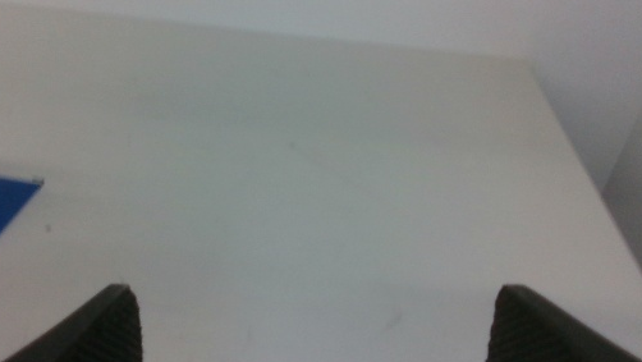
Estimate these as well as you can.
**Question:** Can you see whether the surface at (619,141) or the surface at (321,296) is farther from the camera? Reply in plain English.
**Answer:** Between the surface at (619,141) and the surface at (321,296), the greater distance from the camera belongs to the surface at (619,141).

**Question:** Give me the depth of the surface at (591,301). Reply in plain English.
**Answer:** The range from the camera to the surface at (591,301) is 13.7 inches.

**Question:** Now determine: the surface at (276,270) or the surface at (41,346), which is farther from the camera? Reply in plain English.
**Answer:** Of the surface at (276,270) and the surface at (41,346), the more remote from the camera is the surface at (276,270).

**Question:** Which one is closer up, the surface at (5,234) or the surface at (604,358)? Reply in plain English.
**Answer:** In the comparison between the surface at (5,234) and the surface at (604,358), the closer to the camera is the surface at (604,358).

